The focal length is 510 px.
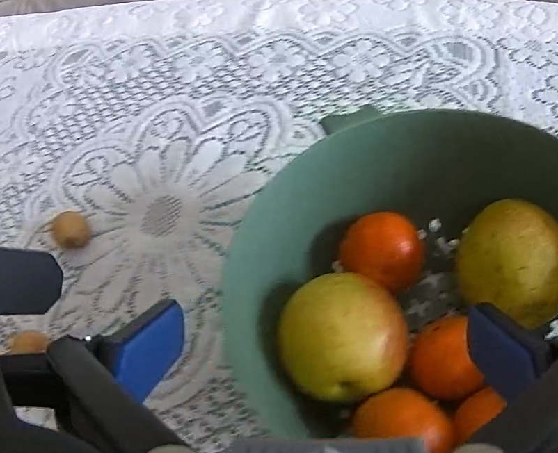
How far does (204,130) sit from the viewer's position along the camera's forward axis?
0.403m

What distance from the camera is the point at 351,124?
0.855ft

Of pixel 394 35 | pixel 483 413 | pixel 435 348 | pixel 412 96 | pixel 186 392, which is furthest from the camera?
pixel 394 35

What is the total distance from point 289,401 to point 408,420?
5.4 centimetres

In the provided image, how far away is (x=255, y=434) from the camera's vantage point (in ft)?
0.857

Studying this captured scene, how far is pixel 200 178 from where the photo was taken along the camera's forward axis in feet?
1.228

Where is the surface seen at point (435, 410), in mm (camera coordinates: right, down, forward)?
(66, 81, 208)

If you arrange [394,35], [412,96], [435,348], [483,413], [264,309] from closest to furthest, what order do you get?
[483,413], [435,348], [264,309], [412,96], [394,35]

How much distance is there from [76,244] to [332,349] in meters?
0.214

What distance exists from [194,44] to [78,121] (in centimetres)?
13.5

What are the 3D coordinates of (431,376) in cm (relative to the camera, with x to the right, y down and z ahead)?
(6.8, 7.0, 22.6)

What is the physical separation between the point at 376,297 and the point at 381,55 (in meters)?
0.260

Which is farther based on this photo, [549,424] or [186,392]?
[186,392]

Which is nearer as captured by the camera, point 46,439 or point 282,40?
point 46,439

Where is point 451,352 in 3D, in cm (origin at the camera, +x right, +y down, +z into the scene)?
(7.7, 5.9, 22.4)

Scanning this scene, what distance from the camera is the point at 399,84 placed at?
396 millimetres

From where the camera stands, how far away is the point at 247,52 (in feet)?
1.494

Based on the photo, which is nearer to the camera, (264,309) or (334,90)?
(264,309)

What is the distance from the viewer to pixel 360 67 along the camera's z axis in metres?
0.415

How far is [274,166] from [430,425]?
0.220 metres

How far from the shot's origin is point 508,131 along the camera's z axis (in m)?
0.247

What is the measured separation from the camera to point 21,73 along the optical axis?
52.3 cm

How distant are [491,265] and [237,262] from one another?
0.119 meters
